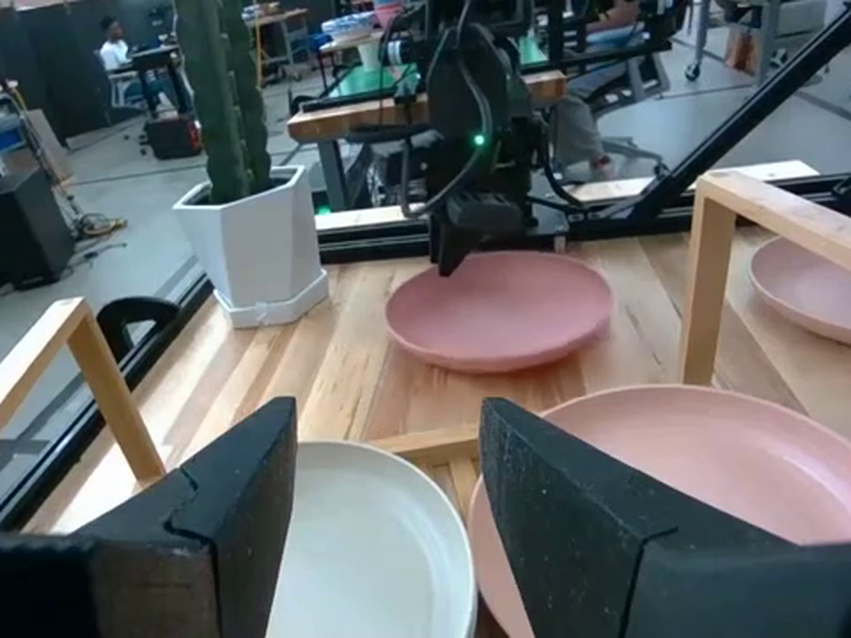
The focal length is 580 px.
### What's the sideways correction so the jaws line up with the plate near [733, 449] (cm)? Format: JSON Count right as positive.
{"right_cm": 20.8}

### What advance is still needed to bring the fingertips level with the plate near [733, 449] (cm)? Format: JSON
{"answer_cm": 18.1}

